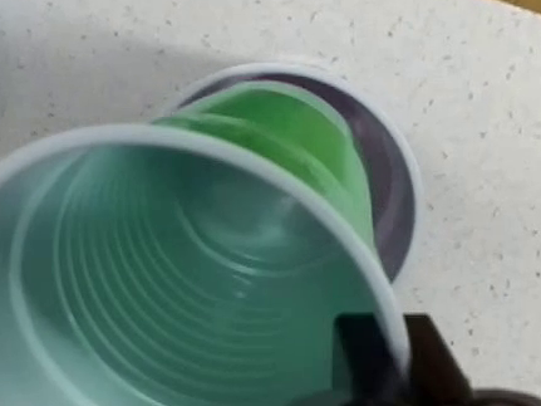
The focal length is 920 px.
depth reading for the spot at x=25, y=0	0.389 meters
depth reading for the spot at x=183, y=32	0.388 meters
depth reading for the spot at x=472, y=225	0.401 meters
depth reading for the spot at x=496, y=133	0.391 meters
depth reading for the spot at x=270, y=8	0.383 meters
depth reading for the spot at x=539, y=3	1.153 meters
